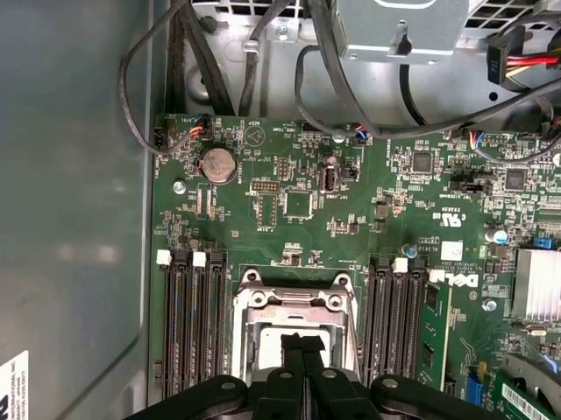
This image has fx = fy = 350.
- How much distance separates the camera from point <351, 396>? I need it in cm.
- The depth is 9.6 cm.
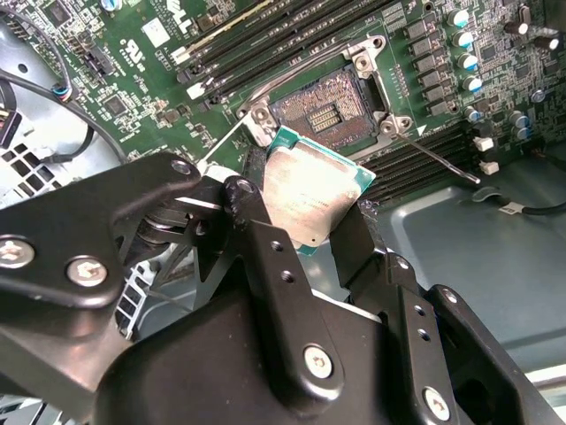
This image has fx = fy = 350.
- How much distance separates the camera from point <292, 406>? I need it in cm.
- The depth is 6.0 cm.
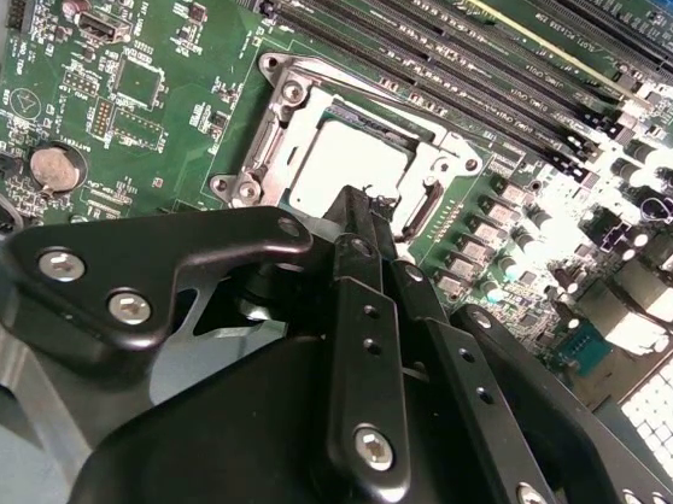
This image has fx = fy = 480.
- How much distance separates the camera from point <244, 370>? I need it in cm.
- The depth is 7.8 cm.
